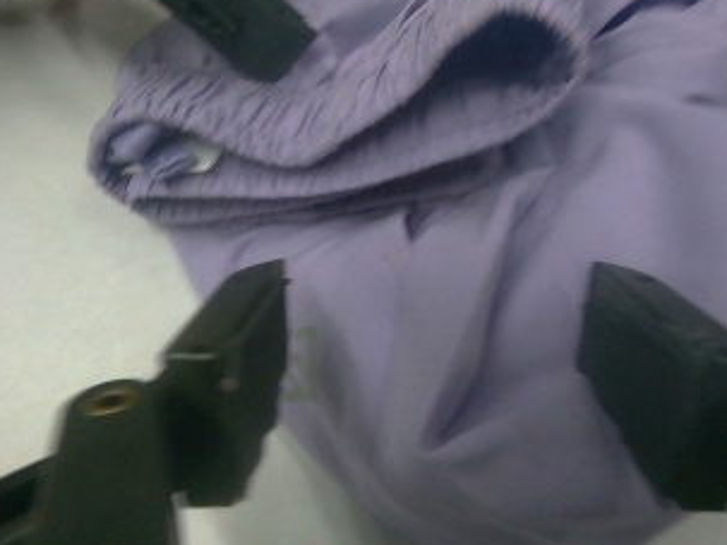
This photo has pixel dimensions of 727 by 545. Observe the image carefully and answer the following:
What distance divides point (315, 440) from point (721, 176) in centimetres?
10.7

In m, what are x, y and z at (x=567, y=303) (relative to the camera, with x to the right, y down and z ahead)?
(0.037, 0.006, 0.093)

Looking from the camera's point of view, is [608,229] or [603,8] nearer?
[608,229]

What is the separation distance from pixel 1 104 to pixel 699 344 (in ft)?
0.760

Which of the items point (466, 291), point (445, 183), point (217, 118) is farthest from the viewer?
point (217, 118)

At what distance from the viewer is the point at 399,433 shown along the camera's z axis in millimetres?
84

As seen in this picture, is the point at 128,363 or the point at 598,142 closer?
the point at 598,142

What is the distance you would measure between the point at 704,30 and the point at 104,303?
0.621 ft

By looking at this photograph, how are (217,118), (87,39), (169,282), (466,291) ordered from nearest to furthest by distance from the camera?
(466,291)
(217,118)
(169,282)
(87,39)

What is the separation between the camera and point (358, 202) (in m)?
0.120

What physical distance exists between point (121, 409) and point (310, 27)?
0.118 meters

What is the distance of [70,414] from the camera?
6.4cm

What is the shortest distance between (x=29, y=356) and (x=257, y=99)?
0.092 metres

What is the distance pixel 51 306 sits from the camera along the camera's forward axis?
150 mm

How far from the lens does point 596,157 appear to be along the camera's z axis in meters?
0.114

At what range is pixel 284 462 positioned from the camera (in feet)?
0.413

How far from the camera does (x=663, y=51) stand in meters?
0.143

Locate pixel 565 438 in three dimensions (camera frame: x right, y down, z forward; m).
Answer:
(0.032, 0.026, 0.082)

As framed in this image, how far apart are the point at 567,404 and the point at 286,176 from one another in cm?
7.7

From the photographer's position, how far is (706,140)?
11.3cm

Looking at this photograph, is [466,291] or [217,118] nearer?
[466,291]

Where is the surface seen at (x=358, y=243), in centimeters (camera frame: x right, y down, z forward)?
(-0.1, -0.6, 10.6)

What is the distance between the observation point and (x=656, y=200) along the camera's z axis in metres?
0.105
